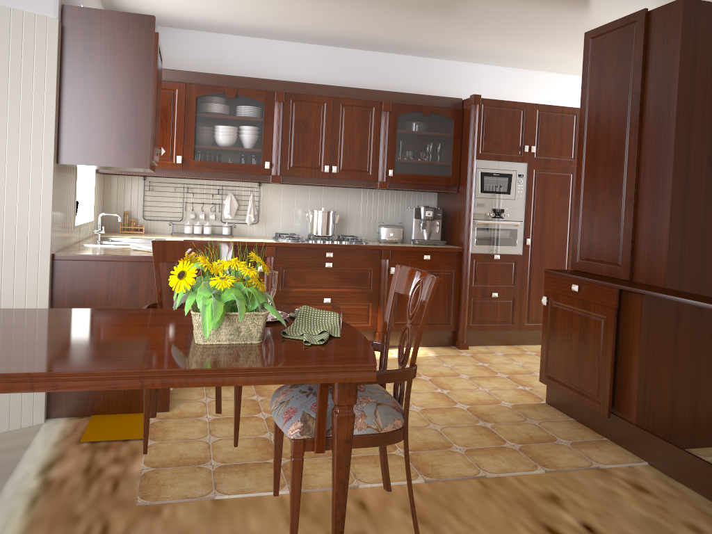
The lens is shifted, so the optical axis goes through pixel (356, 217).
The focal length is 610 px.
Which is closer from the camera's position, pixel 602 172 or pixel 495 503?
pixel 495 503

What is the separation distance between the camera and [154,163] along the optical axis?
3.43m

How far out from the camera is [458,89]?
18.2ft

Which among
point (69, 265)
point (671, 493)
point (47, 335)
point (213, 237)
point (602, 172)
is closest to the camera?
point (47, 335)

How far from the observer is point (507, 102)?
5029 millimetres

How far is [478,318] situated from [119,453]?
3.11 m

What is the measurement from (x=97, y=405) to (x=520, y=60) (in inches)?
168

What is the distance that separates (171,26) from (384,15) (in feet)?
5.71

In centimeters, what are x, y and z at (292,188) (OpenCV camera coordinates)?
(-54, -25, 517)

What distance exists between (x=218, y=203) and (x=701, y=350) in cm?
354

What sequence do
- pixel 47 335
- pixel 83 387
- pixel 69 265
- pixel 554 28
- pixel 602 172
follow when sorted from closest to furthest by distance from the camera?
pixel 83 387, pixel 47 335, pixel 69 265, pixel 602 172, pixel 554 28

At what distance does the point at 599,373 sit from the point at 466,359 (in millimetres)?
1572

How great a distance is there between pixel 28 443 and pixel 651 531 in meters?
2.59

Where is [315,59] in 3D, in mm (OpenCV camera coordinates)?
(-343, -1334, 5179)

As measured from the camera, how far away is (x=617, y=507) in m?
2.41

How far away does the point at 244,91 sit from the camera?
458 centimetres

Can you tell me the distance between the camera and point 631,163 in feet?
10.5

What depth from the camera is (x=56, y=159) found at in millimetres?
3029

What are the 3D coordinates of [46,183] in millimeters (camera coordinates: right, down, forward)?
(-1479, -162, 2935)

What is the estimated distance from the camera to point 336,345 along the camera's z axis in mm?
1631

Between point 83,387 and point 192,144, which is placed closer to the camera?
point 83,387

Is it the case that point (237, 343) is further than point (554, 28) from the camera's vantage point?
No

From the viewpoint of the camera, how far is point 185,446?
9.11 feet
